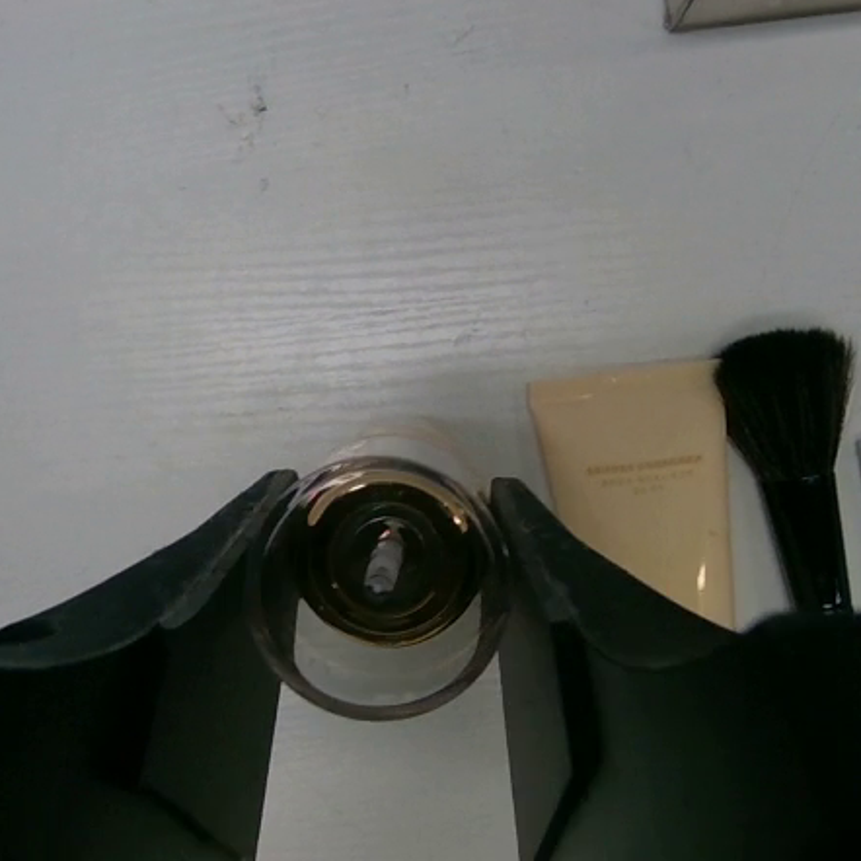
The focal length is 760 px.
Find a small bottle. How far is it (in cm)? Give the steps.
Location: (378, 602)
Edges: (271, 667), (486, 506)
Size in the image = √((486 − 271)² + (667 − 506)²) = 269 px
Real size ≈ 3.9 cm
Distance = focal length × real size ÷ size in the image = 760 × 3.9 ÷ 269 = 11.0 cm
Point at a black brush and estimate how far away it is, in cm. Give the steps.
Location: (786, 382)
Edges: (784, 330), (784, 569)
Size in the image = 569 − 330 = 239 px
Real size ≈ 6.6 cm
Distance = focal length × real size ÷ size in the image = 760 × 6.6 ÷ 239 = 21.0 cm
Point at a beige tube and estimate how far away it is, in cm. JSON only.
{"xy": [634, 437], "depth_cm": 20.2}
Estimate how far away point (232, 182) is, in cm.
21.2
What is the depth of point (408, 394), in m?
0.21
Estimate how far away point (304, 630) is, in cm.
10.4
